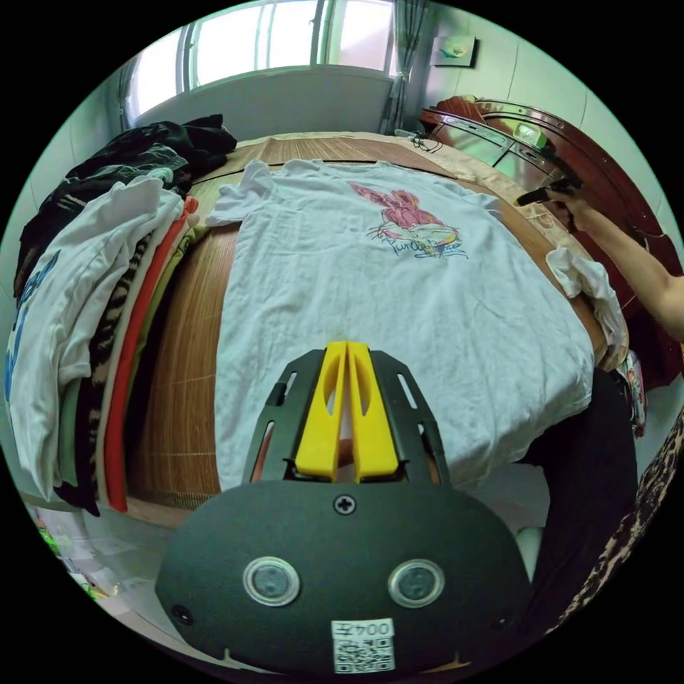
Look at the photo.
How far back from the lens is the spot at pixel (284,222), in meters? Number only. 0.271
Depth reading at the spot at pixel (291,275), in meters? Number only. 0.217
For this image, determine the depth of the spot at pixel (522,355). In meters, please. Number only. 0.188
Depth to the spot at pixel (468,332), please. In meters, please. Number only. 0.199
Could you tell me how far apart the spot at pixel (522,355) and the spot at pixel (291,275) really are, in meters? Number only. 0.297
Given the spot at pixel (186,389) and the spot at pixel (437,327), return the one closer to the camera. spot at pixel (186,389)
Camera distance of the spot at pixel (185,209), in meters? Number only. 0.204
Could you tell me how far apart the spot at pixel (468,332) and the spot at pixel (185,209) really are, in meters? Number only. 0.429
